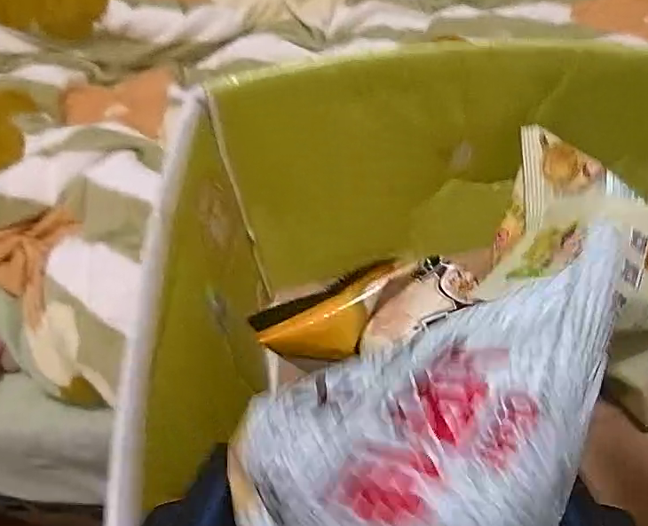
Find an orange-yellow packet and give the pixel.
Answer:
[325,323]

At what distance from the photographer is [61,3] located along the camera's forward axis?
0.814 metres

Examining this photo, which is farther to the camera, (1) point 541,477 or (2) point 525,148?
(2) point 525,148

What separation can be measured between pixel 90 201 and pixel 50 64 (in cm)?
44.1

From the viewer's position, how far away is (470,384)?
0.265ft

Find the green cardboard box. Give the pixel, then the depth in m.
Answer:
[360,145], 0.262 m

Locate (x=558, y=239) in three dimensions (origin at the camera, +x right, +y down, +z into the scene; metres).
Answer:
(0.095, -0.011, 0.207)

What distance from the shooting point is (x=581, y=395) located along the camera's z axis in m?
0.080

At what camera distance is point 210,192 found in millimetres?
230

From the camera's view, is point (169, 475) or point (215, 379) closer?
point (169, 475)

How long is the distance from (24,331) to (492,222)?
515mm

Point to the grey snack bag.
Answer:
(422, 482)

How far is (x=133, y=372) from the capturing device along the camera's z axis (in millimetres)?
147

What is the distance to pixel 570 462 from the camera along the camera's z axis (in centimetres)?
7.7

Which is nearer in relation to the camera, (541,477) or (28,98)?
(541,477)

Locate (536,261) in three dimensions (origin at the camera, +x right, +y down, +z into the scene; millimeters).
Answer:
(84, -2, 207)

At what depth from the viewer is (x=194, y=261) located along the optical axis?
0.201 metres

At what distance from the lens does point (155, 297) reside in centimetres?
16.6

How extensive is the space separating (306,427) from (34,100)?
2.983 feet

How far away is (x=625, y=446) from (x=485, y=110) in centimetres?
18.0
